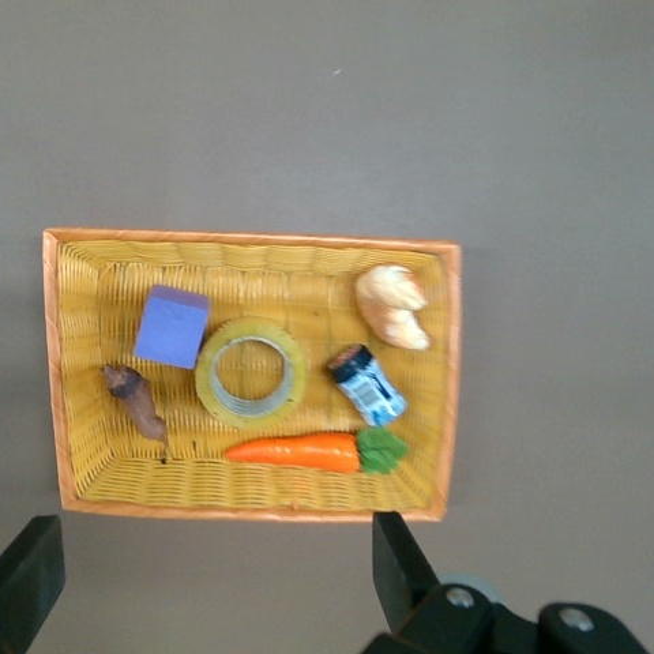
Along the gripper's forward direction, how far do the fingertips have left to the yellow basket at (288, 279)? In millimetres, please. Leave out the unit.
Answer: 404
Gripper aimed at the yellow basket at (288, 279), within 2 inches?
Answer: Nope.
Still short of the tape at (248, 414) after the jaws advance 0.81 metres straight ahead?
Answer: Nope.
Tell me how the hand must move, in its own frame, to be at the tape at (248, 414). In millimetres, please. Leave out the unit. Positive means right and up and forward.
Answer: [9, -71, 370]
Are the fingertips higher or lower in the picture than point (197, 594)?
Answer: Higher.
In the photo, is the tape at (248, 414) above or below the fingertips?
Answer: Above.
